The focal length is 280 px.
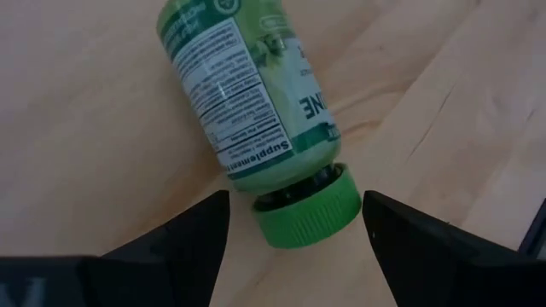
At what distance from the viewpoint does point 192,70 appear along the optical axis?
0.094 meters

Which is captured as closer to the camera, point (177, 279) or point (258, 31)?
point (177, 279)

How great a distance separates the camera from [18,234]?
0.106m

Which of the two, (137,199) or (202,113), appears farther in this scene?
(137,199)

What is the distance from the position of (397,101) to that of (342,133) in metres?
0.048

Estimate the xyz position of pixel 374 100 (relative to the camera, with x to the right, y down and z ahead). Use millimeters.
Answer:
(62, -34, 170)

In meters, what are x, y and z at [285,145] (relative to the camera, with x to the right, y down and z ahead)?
(0.004, -0.004, 0.093)

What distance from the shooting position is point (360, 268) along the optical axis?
16.1 centimetres

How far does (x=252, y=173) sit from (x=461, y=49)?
0.646ft

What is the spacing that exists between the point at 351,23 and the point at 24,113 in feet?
0.553

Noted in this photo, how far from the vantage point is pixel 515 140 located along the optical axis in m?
0.219

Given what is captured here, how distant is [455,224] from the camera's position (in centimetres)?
19.0

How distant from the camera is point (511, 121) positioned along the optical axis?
0.217 m

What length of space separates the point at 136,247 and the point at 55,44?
10.3cm

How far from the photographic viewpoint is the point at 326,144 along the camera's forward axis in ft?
0.322

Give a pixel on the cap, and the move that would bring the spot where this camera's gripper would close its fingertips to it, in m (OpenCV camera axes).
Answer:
(309, 207), offset (0.002, -0.001, -0.011)

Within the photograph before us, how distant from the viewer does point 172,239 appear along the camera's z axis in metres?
0.065

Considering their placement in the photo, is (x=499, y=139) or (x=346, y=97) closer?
(x=346, y=97)
